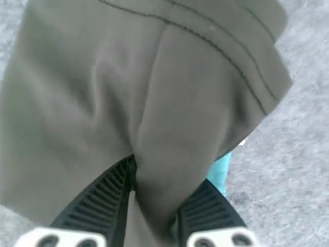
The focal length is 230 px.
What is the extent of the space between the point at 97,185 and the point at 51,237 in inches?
1.12

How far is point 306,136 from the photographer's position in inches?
7.72

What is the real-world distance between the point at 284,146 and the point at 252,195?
0.05 metres

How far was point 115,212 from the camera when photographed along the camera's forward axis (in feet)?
0.29

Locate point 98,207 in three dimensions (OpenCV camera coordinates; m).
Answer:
(-0.027, 0.032, 0.089)

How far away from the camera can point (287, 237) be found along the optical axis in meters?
0.22

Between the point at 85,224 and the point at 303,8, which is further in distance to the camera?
the point at 303,8

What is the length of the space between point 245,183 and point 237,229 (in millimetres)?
130

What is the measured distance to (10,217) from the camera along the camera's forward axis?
188mm

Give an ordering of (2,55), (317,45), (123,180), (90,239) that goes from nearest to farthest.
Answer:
(90,239) < (123,180) < (2,55) < (317,45)

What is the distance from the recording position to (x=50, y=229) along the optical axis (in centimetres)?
7.4

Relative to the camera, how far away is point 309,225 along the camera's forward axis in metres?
0.22

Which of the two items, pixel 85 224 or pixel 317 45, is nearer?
pixel 85 224

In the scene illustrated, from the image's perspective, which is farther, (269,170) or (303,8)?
(269,170)

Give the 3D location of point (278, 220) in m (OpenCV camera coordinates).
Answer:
(0.100, 0.089, 0.212)

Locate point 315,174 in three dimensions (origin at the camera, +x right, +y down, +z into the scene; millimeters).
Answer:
(129, 45, 205)

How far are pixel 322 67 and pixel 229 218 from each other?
15.9 centimetres

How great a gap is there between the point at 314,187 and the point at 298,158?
3.4 cm

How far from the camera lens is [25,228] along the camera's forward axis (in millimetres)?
191

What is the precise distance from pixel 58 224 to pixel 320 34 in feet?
0.68

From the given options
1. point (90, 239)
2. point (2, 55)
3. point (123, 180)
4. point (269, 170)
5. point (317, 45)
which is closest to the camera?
point (90, 239)

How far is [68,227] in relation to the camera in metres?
0.08

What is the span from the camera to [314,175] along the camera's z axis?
0.674ft
